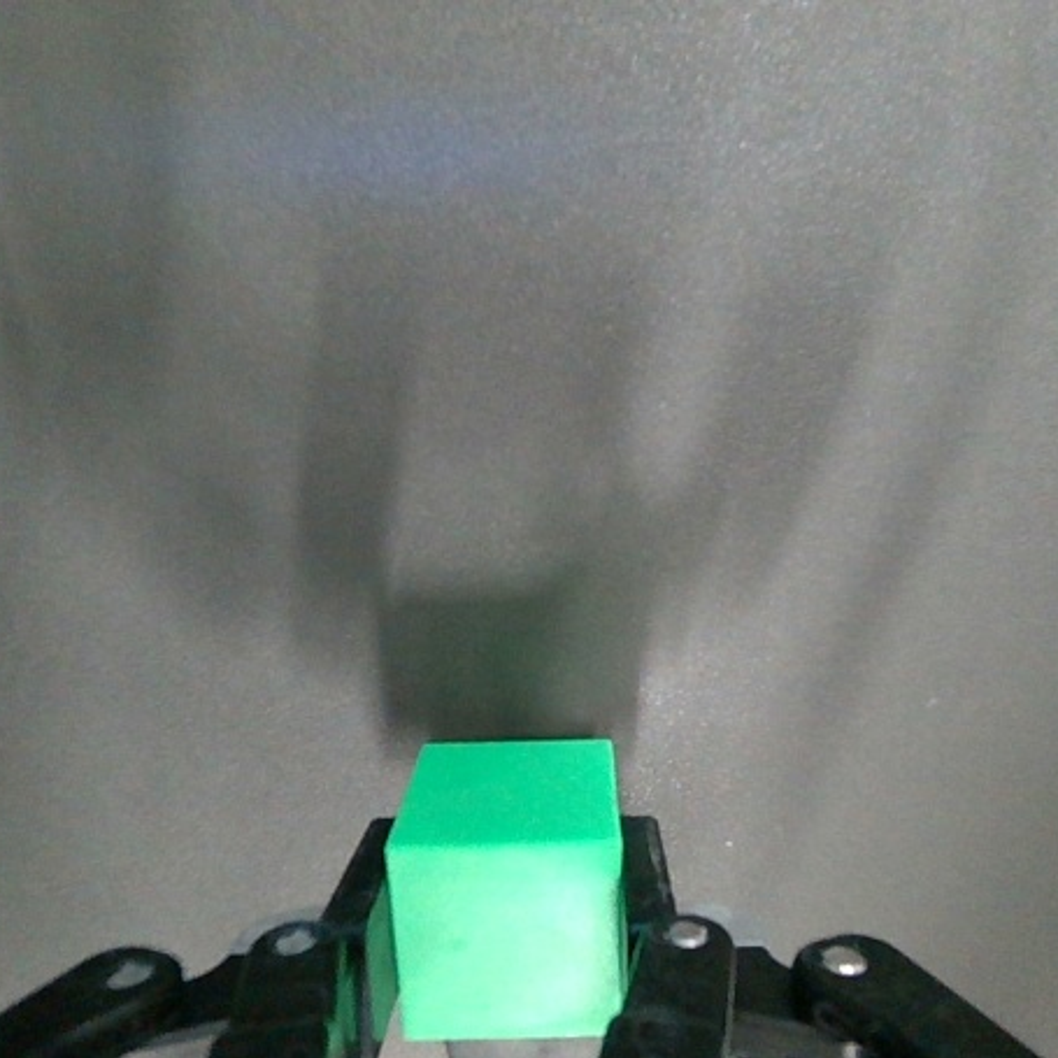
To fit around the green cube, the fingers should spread 35 millimeters.
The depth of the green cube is 136 millimeters.
